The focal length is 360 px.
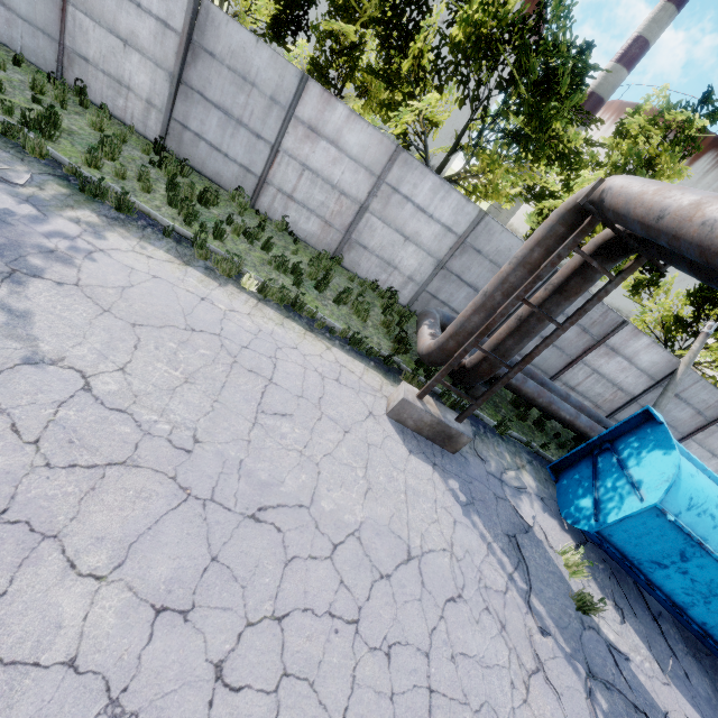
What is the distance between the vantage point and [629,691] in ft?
18.3

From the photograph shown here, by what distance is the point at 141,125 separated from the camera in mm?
10086

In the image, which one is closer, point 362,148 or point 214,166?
point 362,148

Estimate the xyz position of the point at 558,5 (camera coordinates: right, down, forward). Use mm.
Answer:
(4646, -8257, 8375)

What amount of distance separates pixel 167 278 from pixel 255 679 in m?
6.05

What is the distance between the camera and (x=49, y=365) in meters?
4.30

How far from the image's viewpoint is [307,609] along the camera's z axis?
13.1 ft

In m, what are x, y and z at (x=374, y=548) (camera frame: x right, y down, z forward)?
(0.21, 2.63, 4.99)

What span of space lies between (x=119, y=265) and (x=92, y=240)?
67 centimetres

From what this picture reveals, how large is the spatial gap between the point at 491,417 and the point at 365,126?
8528 millimetres

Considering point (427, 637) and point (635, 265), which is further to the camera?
point (635, 265)

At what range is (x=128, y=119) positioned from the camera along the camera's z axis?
33.0 feet

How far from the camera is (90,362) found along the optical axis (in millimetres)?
4605

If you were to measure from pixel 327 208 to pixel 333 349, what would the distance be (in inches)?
201

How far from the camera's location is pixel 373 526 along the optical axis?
17.1 ft

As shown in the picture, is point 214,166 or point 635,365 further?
point 635,365

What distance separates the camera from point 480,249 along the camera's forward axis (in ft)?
35.0

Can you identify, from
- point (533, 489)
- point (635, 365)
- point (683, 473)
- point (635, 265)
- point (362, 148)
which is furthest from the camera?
point (635, 365)

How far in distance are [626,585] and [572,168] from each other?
12.8 m

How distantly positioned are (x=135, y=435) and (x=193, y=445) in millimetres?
663

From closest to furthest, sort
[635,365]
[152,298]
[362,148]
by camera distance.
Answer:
[152,298] < [362,148] < [635,365]

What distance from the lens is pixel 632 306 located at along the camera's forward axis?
7238 centimetres

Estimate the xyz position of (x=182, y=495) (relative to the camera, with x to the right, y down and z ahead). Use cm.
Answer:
(-202, 156, 410)
